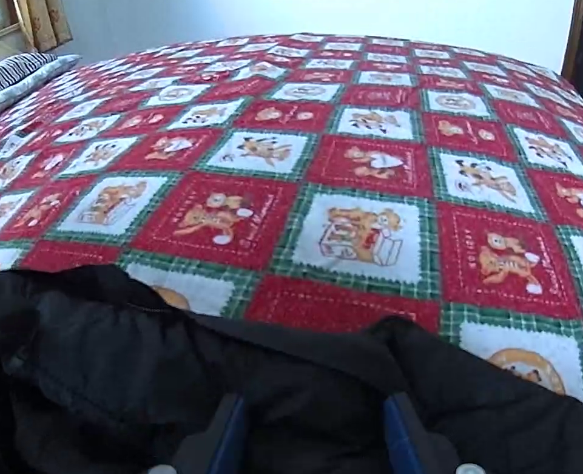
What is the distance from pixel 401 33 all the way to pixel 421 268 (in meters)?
1.592

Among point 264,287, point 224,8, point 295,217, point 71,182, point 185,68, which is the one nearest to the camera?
point 264,287

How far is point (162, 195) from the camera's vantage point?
0.240 metres

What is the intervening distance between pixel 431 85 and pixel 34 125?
602mm

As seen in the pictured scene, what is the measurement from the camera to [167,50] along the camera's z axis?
85.2 centimetres

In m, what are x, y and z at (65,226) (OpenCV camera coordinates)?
(-0.158, -0.015, 0.228)

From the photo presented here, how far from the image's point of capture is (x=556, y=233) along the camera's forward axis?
0.196m

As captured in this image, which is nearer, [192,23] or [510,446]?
[510,446]

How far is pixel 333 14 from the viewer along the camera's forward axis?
1427 millimetres

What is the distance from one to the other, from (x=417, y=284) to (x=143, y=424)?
130 mm

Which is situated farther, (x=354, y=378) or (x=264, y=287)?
(x=264, y=287)

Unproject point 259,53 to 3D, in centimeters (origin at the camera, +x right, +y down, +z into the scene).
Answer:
(-6.1, -34.0, 62.4)

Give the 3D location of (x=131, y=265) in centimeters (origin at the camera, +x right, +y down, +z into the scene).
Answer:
(-8.5, 1.2, 18.6)

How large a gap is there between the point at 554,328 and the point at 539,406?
0.197 ft

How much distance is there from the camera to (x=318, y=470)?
88 millimetres

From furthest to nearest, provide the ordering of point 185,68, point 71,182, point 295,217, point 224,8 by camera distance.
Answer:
point 224,8 → point 185,68 → point 71,182 → point 295,217

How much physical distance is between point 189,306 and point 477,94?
0.424 metres

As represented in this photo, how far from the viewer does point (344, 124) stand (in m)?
0.322

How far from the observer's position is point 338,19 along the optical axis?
1.434 m

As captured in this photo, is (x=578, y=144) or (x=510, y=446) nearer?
(x=510, y=446)

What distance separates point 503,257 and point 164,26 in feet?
6.296

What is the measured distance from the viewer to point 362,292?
0.163 metres

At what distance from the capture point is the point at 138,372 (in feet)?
0.352
